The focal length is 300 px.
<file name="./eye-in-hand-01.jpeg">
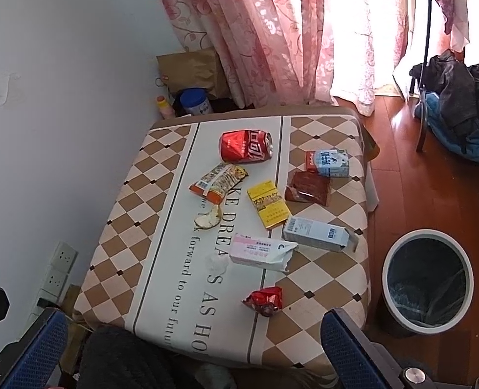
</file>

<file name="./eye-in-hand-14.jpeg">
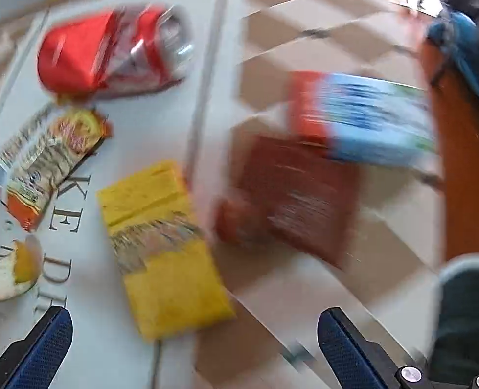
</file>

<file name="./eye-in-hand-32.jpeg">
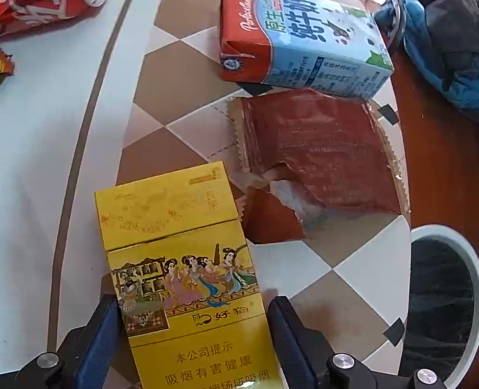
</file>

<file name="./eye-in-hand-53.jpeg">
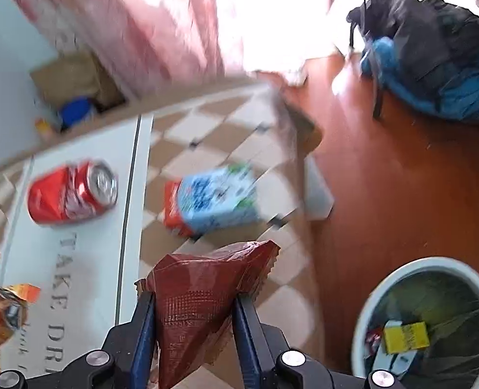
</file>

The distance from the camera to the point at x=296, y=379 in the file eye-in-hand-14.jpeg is 6 in.
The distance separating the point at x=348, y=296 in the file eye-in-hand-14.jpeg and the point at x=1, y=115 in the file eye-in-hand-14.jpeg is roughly 14 in.
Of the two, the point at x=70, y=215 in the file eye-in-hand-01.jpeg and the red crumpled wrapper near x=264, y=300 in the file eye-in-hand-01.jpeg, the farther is the point at x=70, y=215 in the file eye-in-hand-01.jpeg.
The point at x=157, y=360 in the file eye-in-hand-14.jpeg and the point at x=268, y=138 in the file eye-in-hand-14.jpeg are 6 in apart.
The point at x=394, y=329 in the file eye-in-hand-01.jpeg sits 28 in from the camera.
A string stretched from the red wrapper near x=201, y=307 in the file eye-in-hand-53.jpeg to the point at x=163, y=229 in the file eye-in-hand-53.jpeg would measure 9 in.
